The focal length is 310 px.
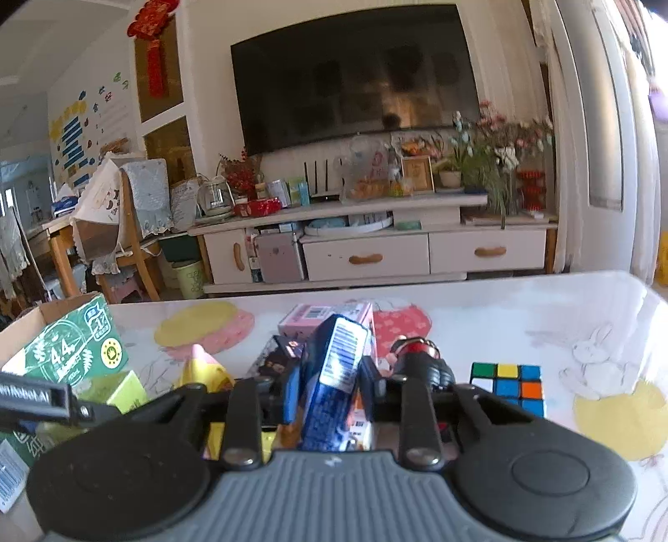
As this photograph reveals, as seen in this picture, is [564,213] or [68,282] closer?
[564,213]

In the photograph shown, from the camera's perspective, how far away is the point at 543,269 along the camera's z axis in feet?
3.462

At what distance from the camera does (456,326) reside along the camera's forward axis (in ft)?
1.004

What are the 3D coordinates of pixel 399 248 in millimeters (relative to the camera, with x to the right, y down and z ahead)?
(251, -168, 1148)

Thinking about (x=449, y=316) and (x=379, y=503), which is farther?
(x=449, y=316)

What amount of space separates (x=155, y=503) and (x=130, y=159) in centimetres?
172.7

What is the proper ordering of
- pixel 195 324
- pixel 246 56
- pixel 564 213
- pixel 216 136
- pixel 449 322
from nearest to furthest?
pixel 449 322
pixel 195 324
pixel 564 213
pixel 246 56
pixel 216 136

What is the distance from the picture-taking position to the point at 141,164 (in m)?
1.223

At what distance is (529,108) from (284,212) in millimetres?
1211

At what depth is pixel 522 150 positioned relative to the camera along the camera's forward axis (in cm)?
100.1

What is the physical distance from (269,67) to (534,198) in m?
1.327

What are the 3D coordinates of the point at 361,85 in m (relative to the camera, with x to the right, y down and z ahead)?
(0.124, -0.895, 1.119)

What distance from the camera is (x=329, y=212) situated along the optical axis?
1171 mm

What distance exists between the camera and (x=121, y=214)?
1.206 meters

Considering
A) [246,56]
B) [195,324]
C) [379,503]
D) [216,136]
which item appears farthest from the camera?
[216,136]

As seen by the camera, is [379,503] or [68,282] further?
[68,282]

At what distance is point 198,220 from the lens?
1395mm

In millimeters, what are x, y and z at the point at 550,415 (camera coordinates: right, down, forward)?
(156, 89, 171)

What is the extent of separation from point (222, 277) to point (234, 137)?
711 millimetres

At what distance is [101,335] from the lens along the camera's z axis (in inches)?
11.15

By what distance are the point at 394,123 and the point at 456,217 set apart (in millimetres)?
486

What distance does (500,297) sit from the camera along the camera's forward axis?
0.339m

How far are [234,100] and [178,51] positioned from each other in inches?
21.84
